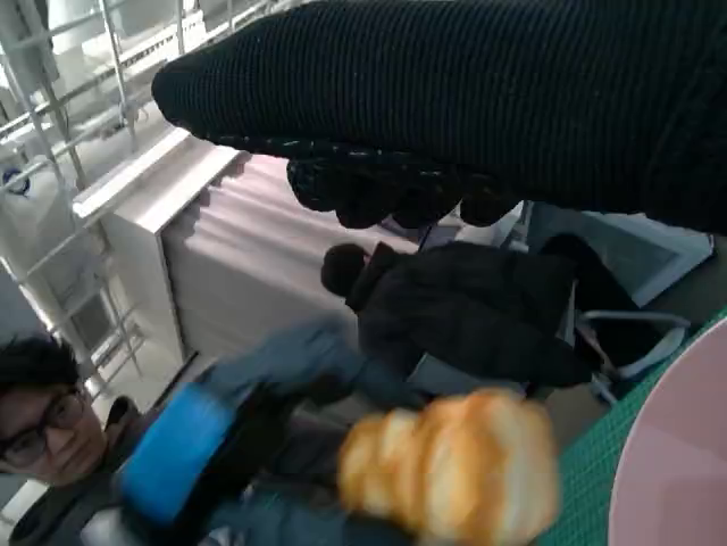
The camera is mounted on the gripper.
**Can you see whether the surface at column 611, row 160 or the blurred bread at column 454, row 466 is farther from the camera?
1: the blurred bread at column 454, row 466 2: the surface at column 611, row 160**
1

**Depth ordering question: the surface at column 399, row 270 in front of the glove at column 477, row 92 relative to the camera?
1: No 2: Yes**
1

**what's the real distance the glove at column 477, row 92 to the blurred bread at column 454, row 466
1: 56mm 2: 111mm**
2

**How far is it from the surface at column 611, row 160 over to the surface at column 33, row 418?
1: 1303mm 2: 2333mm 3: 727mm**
3

